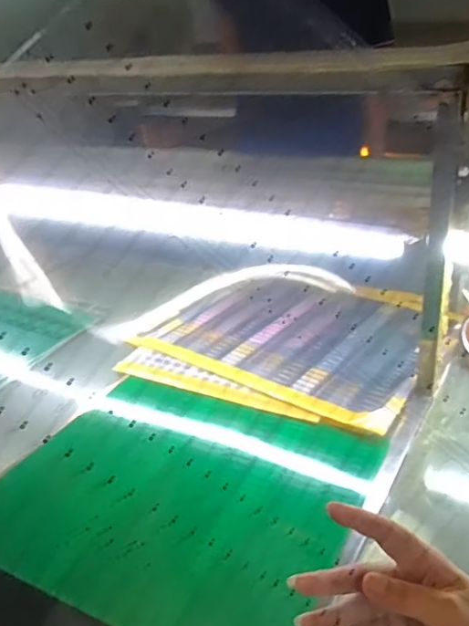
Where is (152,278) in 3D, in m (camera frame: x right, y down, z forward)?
(-0.196, -0.079, 1.376)

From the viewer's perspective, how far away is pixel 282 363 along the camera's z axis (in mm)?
983

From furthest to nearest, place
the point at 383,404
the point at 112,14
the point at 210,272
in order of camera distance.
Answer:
the point at 112,14 → the point at 210,272 → the point at 383,404

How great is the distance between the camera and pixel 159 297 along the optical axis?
1.381 m

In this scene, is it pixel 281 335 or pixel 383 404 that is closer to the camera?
pixel 383 404

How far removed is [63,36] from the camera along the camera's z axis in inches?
63.07

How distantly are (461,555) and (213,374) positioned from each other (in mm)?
502

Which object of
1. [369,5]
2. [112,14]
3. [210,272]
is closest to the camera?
[210,272]

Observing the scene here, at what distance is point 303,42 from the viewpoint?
169.3 cm

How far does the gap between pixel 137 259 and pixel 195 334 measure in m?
0.328

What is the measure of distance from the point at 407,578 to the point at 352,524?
0.055 meters

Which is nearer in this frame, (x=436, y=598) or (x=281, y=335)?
(x=436, y=598)

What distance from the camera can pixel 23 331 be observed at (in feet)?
4.065

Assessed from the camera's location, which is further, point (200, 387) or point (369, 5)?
point (369, 5)

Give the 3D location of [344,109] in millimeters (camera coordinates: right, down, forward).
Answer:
(246, -444, 1210)

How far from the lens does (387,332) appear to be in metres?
0.954

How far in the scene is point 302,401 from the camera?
2.923 ft

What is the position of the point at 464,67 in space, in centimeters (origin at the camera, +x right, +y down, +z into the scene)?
(26.7, -28.1, 62.3)

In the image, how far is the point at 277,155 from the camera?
1414 mm

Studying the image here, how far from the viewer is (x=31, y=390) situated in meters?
1.392

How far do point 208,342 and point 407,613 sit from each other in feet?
2.557

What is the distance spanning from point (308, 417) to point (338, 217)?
70.7 cm

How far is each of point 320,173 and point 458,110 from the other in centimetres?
70.4
